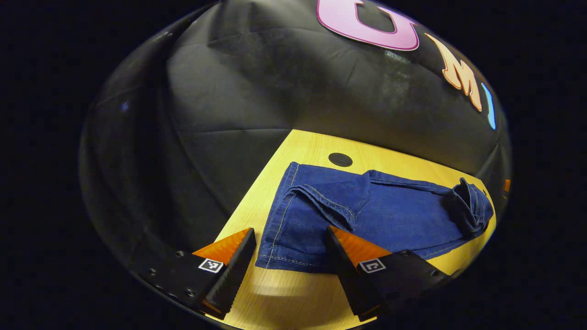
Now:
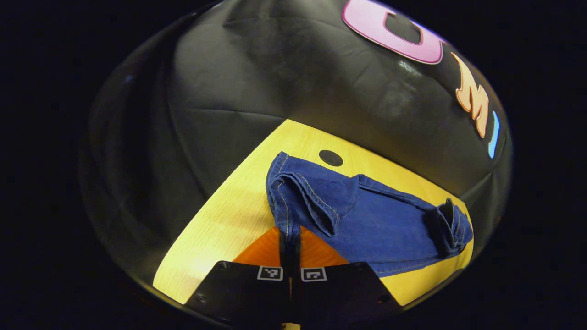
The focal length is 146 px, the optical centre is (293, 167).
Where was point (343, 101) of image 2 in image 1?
[340, 102]
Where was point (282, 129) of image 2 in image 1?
[290, 139]
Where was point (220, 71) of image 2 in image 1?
[219, 93]
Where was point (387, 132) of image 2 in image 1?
[392, 125]
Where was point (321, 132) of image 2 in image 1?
[327, 136]
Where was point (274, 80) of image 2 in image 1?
[270, 94]
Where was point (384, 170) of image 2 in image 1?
[398, 165]
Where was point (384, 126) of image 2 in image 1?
[388, 120]
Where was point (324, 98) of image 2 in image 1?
[322, 103]
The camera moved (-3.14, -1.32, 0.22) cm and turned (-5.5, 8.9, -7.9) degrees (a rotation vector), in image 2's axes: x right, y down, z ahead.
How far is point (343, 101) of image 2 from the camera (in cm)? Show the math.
In image 1: (340, 102)
Lens distortion: too large to triangulate
Estimated depth: about 33.7 cm
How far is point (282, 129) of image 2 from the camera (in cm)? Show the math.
In image 1: (290, 139)
Lens distortion: too large to triangulate
Estimated depth: about 38.4 cm
